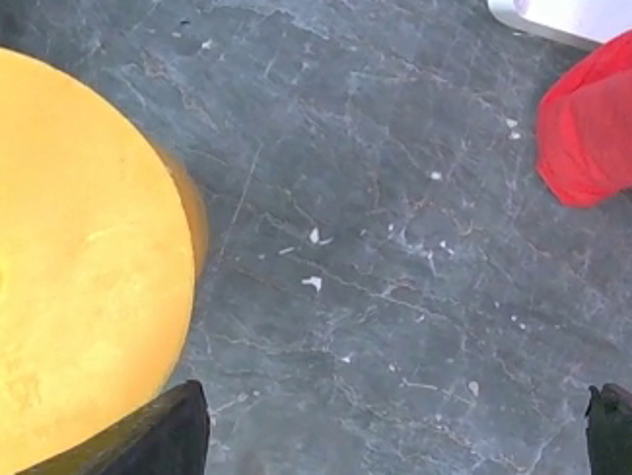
Query: Estimate how far from the lens the surface at 547,355 is.
Result: About 17.1 inches.
Query: How far is the surface at 152,403 from where the picture was taken?
Result: About 5.3 inches.
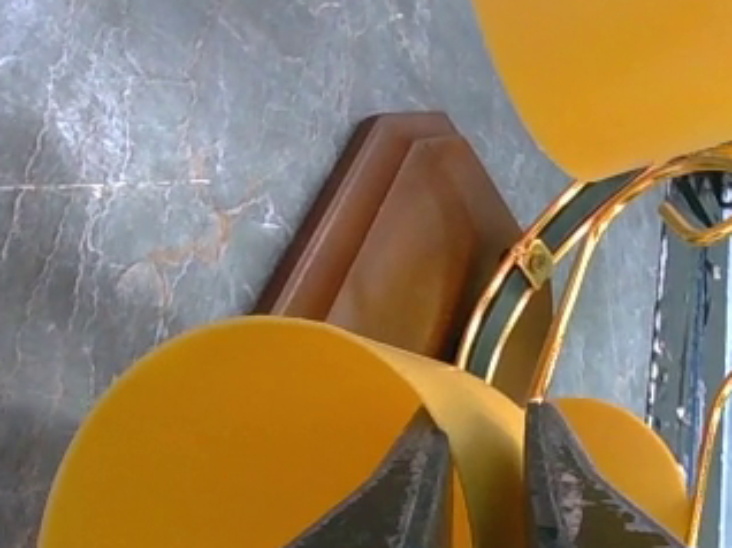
Query: Estimate how far from the lens the surface at 378,63 is.
Result: About 13.0 inches.
Query: How far is the surface at 203,58 from where the picture was taken?
Result: About 10.3 inches.
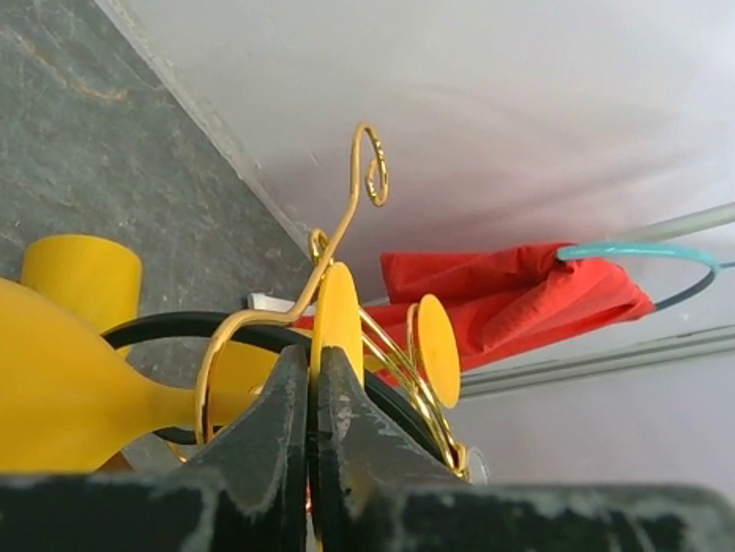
Query: Estimate how far from the lens the surface at 464,133 is.
Result: About 27.2 inches.
Query: How far is the surface at 617,163 from where the picture was taken?
Result: About 28.1 inches.
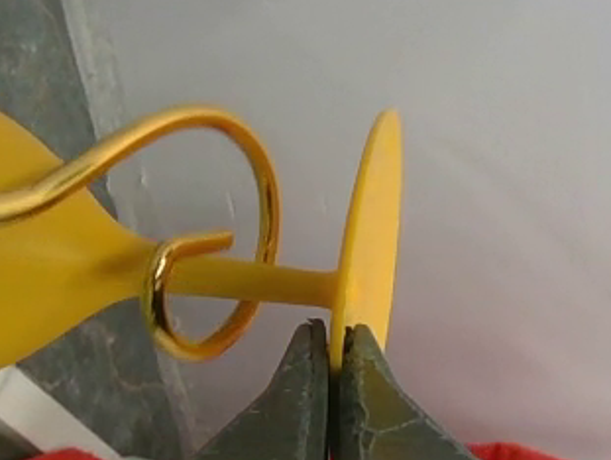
Query: Estimate how far from the lens the surface at 264,360 is.
Result: About 22.5 inches.
Query: How far is the surface at 421,425 from where the picture was taken?
Result: About 3.6 inches.
